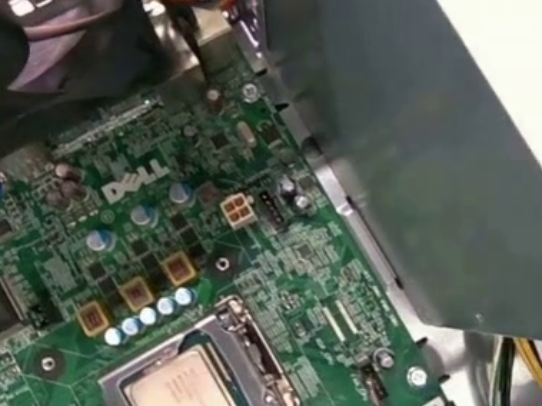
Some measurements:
### Is the point at (498, 87) less than 3.6cm away from where the picture was taken? Return JSON.
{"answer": false}

### From where this photo was taken, how far away is the point at (489, 380)? Measure in cm. Return JSON.
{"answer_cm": 22.1}

### What's the camera's distance to the point at (200, 170)? Measure in cm. Return JSON.
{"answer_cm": 23.3}

